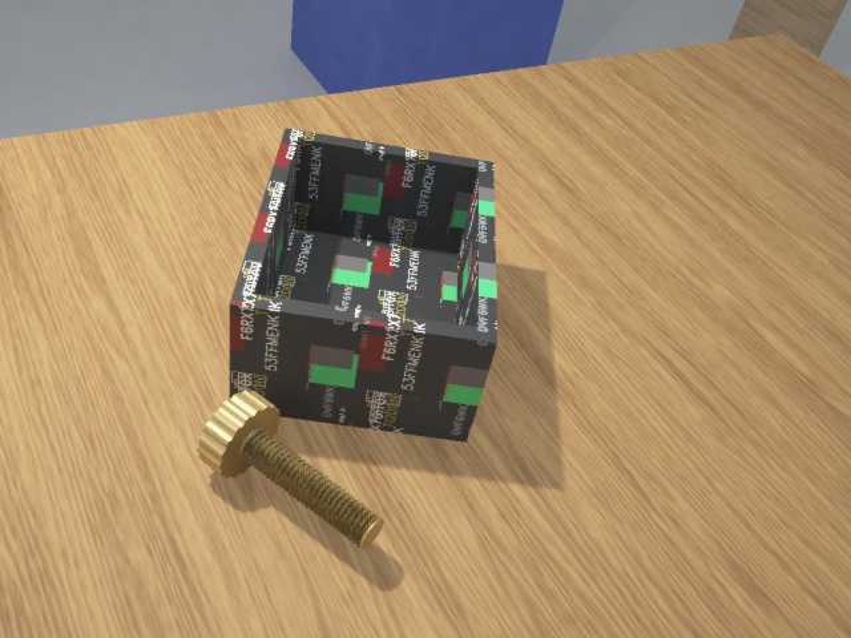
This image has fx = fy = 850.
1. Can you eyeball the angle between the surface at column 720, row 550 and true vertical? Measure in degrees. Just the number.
90
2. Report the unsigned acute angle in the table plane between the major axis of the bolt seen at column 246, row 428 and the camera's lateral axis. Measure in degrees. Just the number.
36
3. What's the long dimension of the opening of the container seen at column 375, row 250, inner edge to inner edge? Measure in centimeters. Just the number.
12.8
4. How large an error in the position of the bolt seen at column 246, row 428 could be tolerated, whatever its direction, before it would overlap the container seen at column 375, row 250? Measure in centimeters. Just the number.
0.9
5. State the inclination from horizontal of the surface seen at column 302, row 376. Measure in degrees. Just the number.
90
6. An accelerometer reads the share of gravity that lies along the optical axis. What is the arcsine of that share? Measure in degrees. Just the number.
43
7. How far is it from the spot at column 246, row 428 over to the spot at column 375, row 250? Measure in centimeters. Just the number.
17.0
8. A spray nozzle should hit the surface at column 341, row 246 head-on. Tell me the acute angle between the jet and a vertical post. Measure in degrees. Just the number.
0
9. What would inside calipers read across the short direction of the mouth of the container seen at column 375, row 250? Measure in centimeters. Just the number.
10.1
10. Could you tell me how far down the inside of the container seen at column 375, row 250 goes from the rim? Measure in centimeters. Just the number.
6.3
